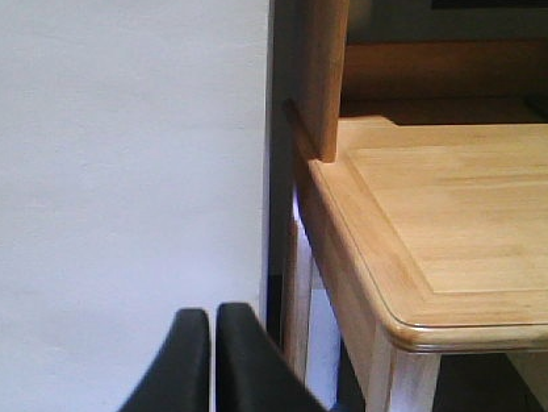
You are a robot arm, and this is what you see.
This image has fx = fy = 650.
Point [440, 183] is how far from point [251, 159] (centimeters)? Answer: 20.0
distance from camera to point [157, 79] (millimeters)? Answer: 678
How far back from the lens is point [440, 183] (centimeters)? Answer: 69.3
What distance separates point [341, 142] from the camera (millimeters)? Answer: 805
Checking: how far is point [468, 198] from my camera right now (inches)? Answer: 26.1
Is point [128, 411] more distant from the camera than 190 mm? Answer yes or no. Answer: No
